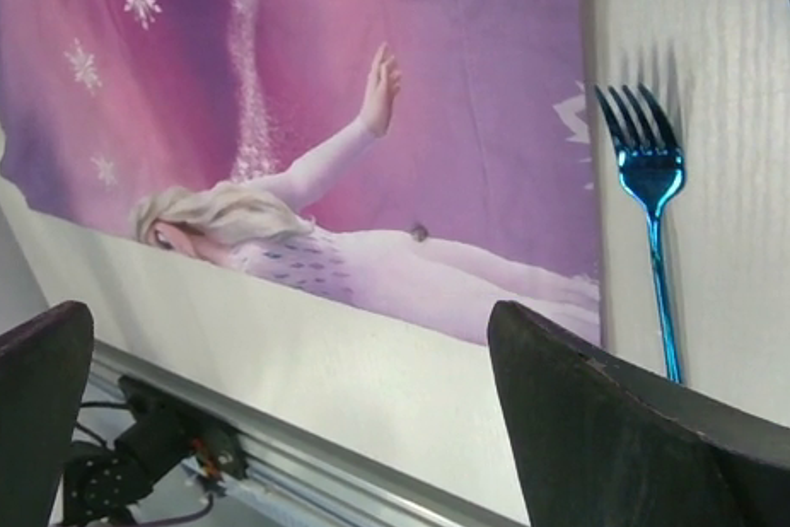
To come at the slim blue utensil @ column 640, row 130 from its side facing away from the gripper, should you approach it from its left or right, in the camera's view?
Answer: Right
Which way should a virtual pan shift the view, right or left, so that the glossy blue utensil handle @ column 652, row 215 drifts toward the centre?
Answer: Right
